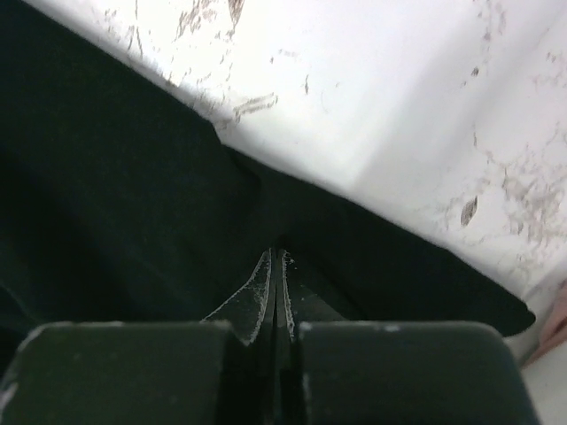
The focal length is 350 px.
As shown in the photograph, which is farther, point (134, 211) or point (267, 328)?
point (134, 211)

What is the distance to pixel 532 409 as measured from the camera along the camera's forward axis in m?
0.031

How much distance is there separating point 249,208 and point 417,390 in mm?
124

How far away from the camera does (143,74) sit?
0.457 feet

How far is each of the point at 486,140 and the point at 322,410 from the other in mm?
140

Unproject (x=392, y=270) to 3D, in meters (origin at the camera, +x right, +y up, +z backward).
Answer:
(0.051, -0.026, -0.157)

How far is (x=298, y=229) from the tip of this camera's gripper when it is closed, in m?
0.016

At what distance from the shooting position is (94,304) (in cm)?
17.3

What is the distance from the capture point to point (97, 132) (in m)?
0.143

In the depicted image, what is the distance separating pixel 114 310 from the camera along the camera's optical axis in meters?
0.176

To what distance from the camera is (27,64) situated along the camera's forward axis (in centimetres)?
13.6

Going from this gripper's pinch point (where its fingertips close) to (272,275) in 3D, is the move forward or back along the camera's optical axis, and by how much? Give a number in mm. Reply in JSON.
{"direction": "back", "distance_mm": 35}

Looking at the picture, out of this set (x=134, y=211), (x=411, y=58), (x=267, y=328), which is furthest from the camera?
(x=134, y=211)

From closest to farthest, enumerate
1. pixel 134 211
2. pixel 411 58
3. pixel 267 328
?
pixel 267 328, pixel 411 58, pixel 134 211

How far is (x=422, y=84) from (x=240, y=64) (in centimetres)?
7.1

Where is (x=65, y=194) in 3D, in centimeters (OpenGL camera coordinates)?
(-10.0, 0.9, -15.9)

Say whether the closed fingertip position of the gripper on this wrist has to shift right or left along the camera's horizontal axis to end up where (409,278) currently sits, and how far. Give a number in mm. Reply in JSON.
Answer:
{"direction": "right", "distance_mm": 60}

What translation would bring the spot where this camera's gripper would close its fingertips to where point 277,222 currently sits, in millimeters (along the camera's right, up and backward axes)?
(0, 17, -1)

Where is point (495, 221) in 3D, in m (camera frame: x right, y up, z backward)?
(0.092, -0.004, -0.148)

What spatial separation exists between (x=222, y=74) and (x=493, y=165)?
11.5cm

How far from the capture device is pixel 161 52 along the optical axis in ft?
0.447

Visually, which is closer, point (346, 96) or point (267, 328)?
point (267, 328)

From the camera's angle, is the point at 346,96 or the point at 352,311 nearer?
the point at 346,96

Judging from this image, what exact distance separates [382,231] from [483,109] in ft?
0.204

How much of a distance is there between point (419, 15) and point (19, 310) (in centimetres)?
22.0

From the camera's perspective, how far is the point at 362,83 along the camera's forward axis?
134 mm

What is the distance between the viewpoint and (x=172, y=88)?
0.460 feet
